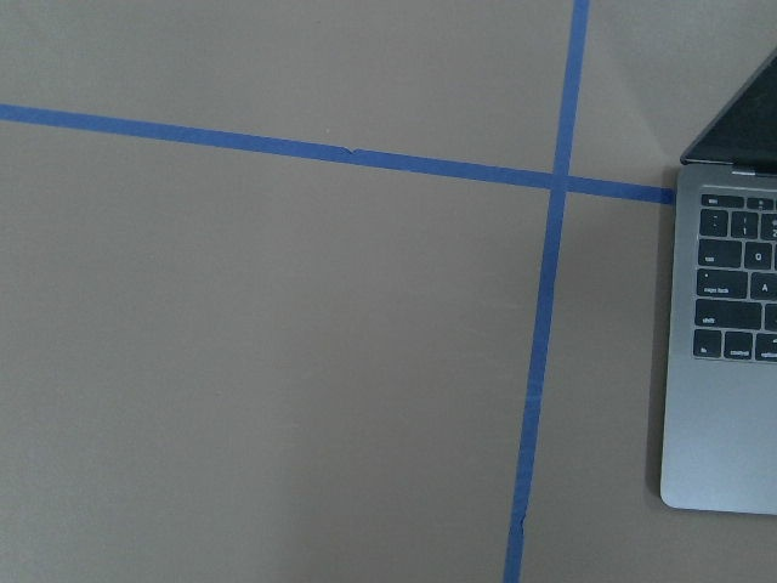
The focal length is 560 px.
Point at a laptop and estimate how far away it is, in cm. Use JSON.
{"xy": [719, 464], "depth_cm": 35.0}
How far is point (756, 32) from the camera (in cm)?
36.1
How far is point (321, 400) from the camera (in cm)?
35.8
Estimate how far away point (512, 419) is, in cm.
35.8
